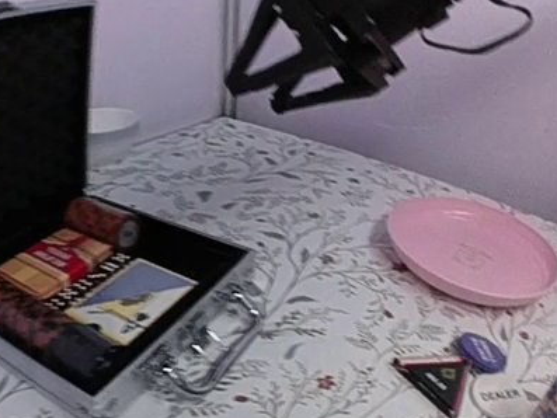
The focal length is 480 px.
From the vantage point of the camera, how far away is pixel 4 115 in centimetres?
35.2

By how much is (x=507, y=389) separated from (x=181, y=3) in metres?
0.726

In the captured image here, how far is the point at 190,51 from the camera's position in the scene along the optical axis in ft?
2.629

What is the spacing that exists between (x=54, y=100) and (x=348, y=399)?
0.356m

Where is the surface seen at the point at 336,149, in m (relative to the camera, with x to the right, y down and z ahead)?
(0.093, -0.096, 0.762)

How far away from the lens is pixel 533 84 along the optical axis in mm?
613

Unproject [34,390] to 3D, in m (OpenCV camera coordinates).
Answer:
(-0.168, 0.126, 0.284)

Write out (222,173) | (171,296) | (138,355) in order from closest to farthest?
1. (138,355)
2. (171,296)
3. (222,173)

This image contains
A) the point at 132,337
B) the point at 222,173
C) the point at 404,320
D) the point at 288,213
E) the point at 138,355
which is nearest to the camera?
the point at 138,355

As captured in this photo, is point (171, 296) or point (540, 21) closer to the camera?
point (171, 296)

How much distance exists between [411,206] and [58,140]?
1.277 ft

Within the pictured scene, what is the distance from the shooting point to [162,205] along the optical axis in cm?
54.3

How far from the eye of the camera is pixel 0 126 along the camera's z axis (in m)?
0.352

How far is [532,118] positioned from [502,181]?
0.109 meters

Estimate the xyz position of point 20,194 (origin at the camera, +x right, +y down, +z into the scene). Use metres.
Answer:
(-0.242, -0.017, 0.405)

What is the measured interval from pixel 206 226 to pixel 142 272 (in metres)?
0.138

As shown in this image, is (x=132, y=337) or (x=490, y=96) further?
(x=490, y=96)

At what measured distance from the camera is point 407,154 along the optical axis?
2.514ft

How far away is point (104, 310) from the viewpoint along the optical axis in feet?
1.087

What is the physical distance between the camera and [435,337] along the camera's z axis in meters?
0.377

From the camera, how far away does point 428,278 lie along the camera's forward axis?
1.387ft

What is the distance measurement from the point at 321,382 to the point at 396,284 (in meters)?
0.150

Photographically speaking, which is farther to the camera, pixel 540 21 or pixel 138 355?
pixel 540 21
